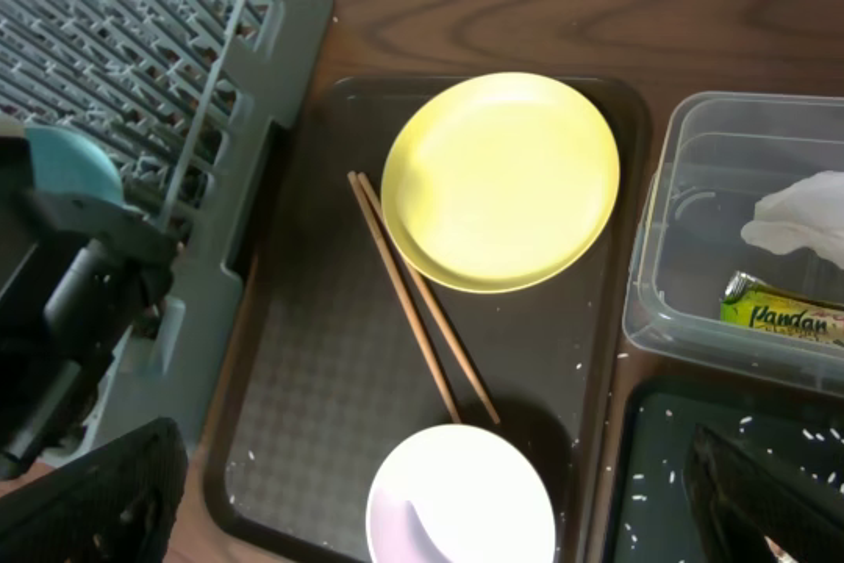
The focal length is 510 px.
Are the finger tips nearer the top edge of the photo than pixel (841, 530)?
Yes.
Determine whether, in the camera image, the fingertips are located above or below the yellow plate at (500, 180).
Below.
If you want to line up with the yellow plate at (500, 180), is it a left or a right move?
Right.
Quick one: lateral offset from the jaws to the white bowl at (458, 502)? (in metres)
Right: 0.020 metres.
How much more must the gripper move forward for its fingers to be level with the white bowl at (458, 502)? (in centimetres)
18.0 centimetres.
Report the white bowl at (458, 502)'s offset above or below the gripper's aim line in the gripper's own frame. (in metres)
Down: 0.212 metres.
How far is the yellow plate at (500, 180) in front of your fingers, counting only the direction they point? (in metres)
0.335 metres.
